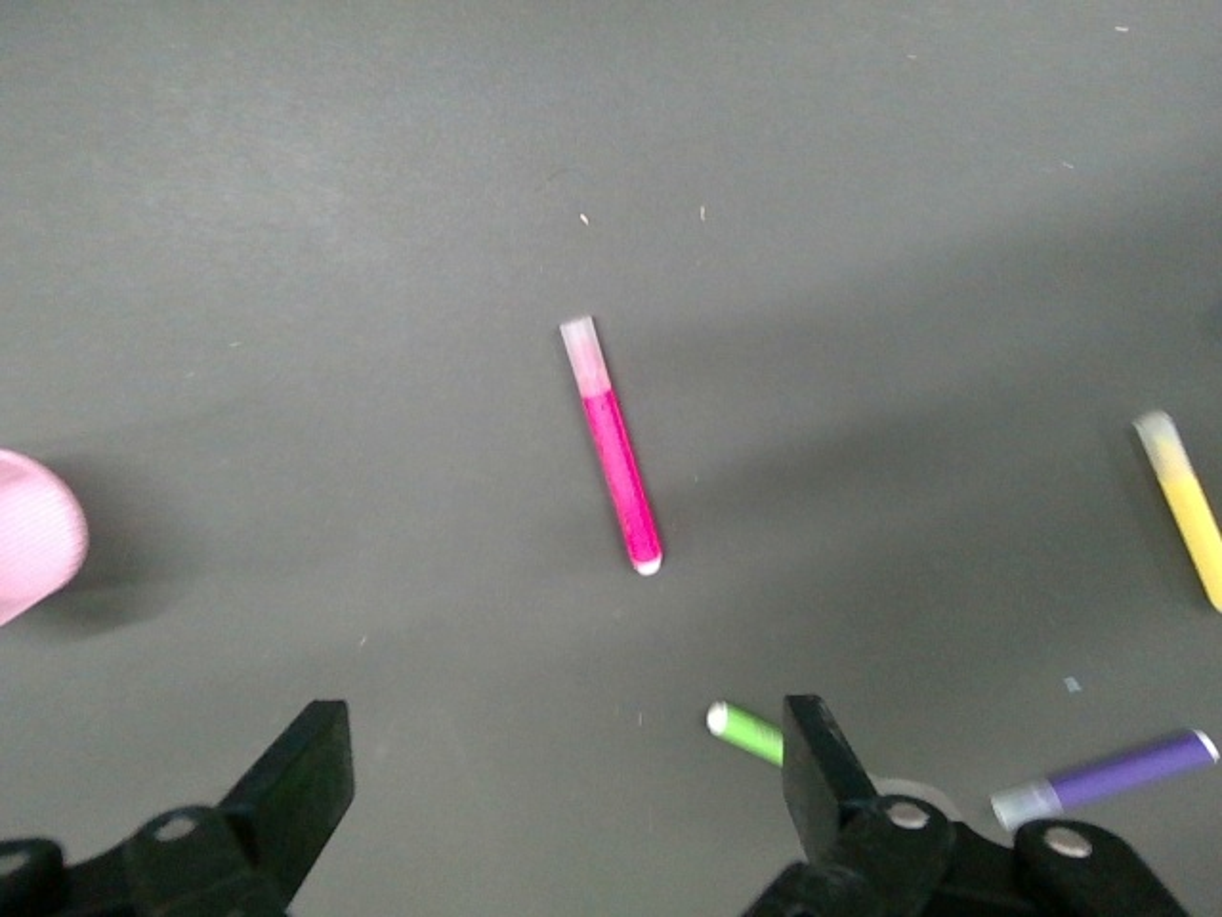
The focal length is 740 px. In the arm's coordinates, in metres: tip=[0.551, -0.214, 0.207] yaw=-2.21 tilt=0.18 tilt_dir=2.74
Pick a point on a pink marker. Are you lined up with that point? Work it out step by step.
Pink marker: at (600, 402)
Spot straight below the gripper: (577, 475)
Error right in the picture: about 0.012 m
Error up in the picture: about 0.039 m
Picture right, in the arm's axes = (cos(yaw), sin(yaw)) = (cos(-2.21), sin(-2.21)) = (-0.597, -0.803)
Picture up, in the arm's axes = (-sin(yaw), cos(yaw)) = (0.803, -0.597)
Move = error right * picture right + error up * picture up = 0.012 * (-0.597, -0.803) + 0.039 * (0.803, -0.597) = (0.024, -0.033) m
New position = tip + move = (0.551, -0.214) + (0.024, -0.033) = (0.575, -0.247) m
Distance to move = sqrt(0.024^2 + (-0.033)^2) = 0.041 m
Lined up (within 0.02 m)? 0.041 >= 0.02, so no
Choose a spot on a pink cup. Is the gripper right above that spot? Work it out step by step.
Pink cup: at (44, 535)
Spot straight below the gripper: (577, 475)
Error right in the picture: about -0.263 m
Error up in the picture: about -0.021 m
Picture right, in the arm's axes = (cos(yaw), sin(yaw)) = (cos(-2.21), sin(-2.21)) = (-0.597, -0.803)
Picture up, in the arm's axes = (-sin(yaw), cos(yaw)) = (0.803, -0.597)
Move = error right * picture right + error up * picture up = -0.263 * (-0.597, -0.803) + (-0.021) * (0.803, -0.597) = (0.140, 0.224) m
New position = tip + move = (0.551, -0.214) + (0.140, 0.224) = (0.691, 0.010) m
Distance to move = sqrt(0.140^2 + 0.224^2) = 0.264 m
Lined up (within 0.02 m)? 0.264 >= 0.02, so no
